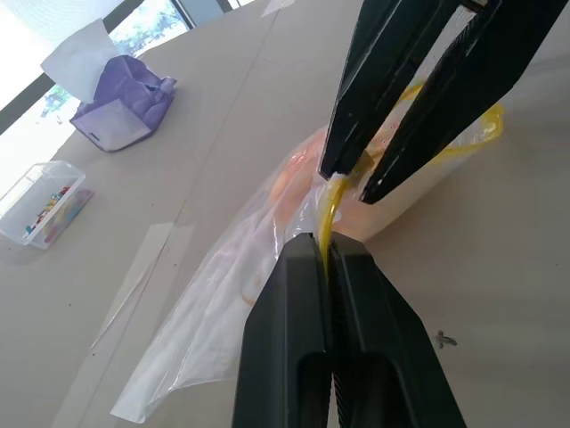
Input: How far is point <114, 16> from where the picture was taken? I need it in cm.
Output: 83.2
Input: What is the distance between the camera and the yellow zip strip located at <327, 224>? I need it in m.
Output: 0.092
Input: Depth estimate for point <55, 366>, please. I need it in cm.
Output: 26.0
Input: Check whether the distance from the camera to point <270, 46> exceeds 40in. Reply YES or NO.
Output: NO
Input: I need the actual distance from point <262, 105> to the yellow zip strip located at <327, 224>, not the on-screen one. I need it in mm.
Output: 291
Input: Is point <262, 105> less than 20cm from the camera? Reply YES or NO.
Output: NO
